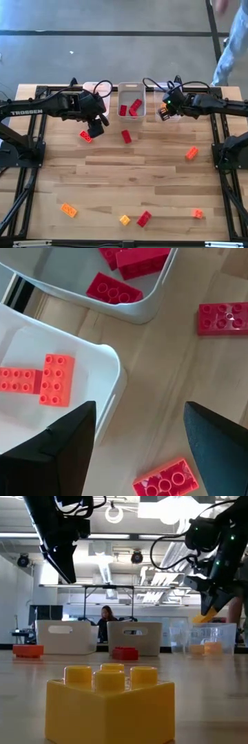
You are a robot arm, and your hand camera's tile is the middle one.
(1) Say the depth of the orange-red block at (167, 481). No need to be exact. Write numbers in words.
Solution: two hundred thirty-six millimetres
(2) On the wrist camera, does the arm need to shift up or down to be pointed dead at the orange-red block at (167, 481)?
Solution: down
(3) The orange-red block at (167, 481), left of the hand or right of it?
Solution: right
